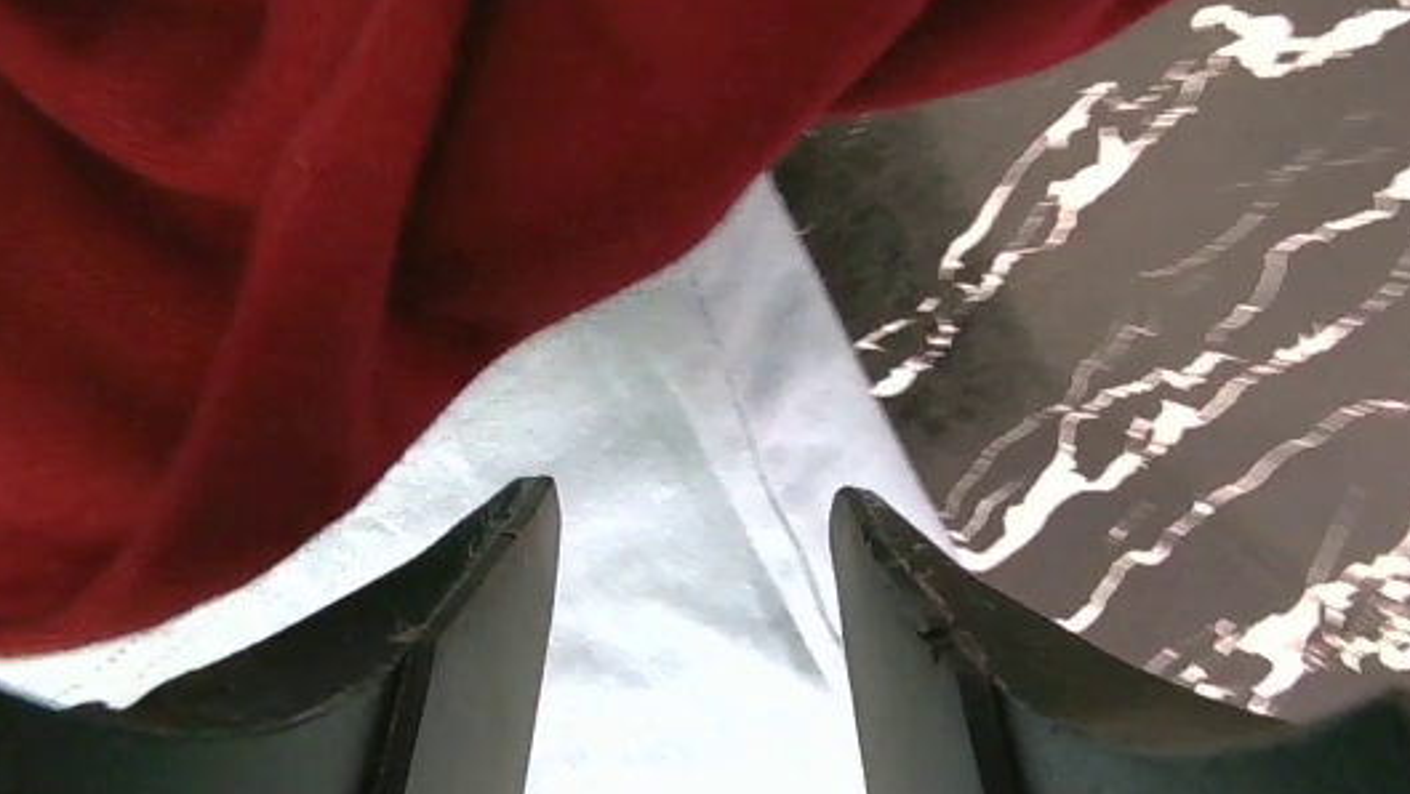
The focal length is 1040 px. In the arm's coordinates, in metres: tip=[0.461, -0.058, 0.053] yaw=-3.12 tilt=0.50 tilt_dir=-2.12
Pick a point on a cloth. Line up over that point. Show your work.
Cloth: pixel (291, 70)
Spot straight below the gripper: (628, 391)
Offset right in the picture: about -0.043 m
Offset up in the picture: about 0.069 m
Picture right, in the arm's axes = (cos(yaw), sin(yaw)) = (cos(-3.12), sin(-3.12)) = (-1.000, -0.022)
Picture up, in the arm's axes = (-sin(yaw), cos(yaw)) = (0.022, -1.000)
Move = offset right * picture right + offset up * picture up = -0.043 * (-1.000, -0.022) + 0.069 * (0.022, -1.000) = (0.045, -0.068) m
Target = tip + move = (0.461, -0.058) + (0.045, -0.068) = (0.506, -0.126) m
Distance to move = sqrt(0.045^2 + (-0.068)^2) = 0.082 m
Already lined up (within 0.02 m)? 0.082 >= 0.02, so no
